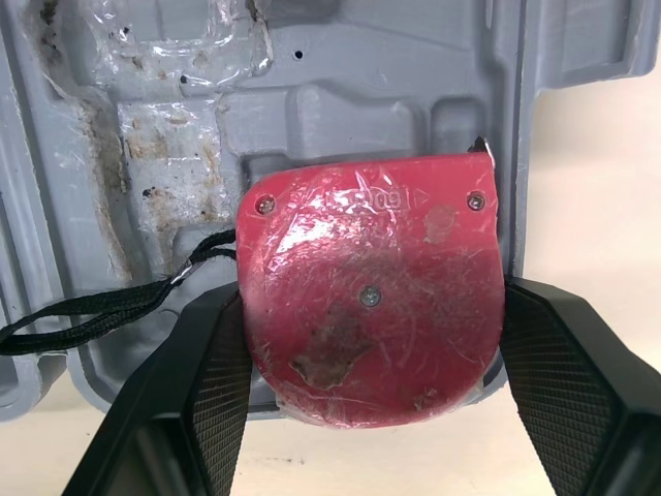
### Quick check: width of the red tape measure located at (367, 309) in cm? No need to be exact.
6 cm

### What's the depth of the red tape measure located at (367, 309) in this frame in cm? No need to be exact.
9 cm

